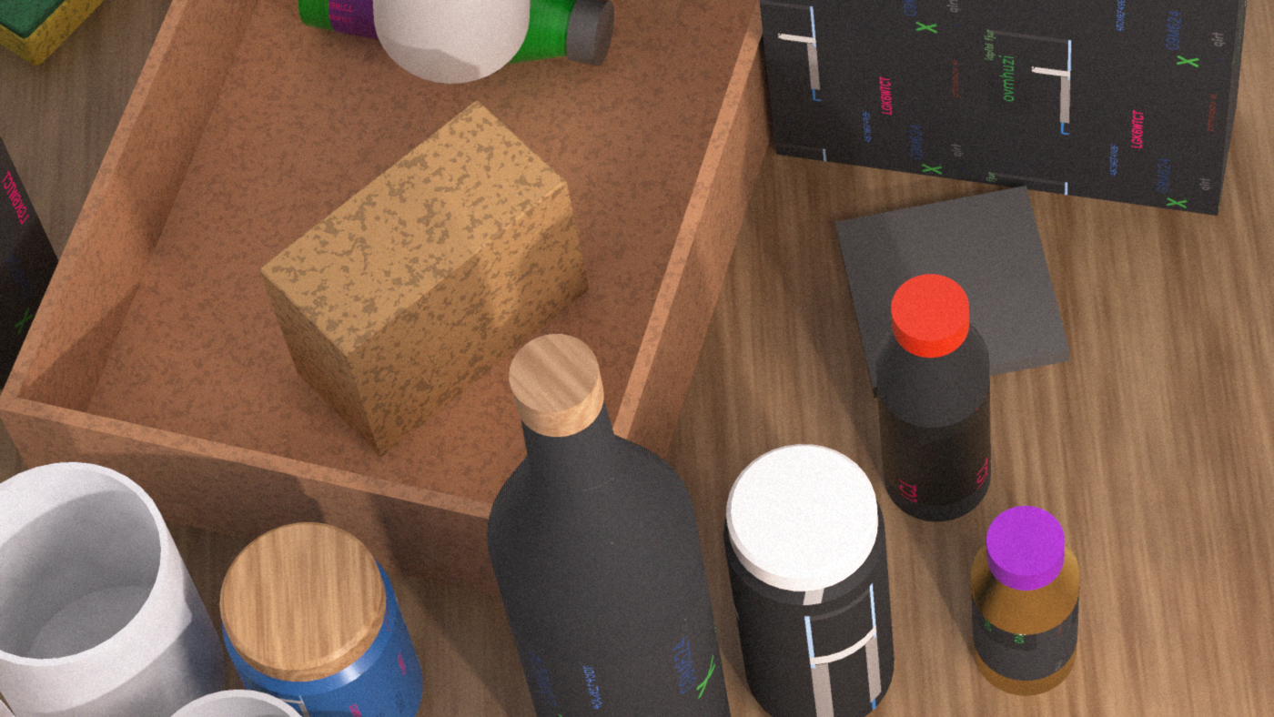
**Question:** Distance from the bottle @ (934, 402) to the tile @ (969, 255)?
(A) 0.23 m
(B) 0.34 m
(C) 0.15 m
**Answer:** C

**Question:** Report the depth value at the tile @ (969, 255).
(A) 1.48 m
(B) 0.70 m
(C) 3.12 m
**Answer:** A

**Question:** How far is the jar @ (810, 583) located from the surface at (533, 449)?
(A) 0.08 m
(B) 0.04 m
(C) 0.02 m
(D) 0.16 m
**Answer:** D

**Question:** need distance the surface at (629, 359) to the surface at (877, 430)
(A) 0.19 m
(B) 0.11 m
**Answer:** B

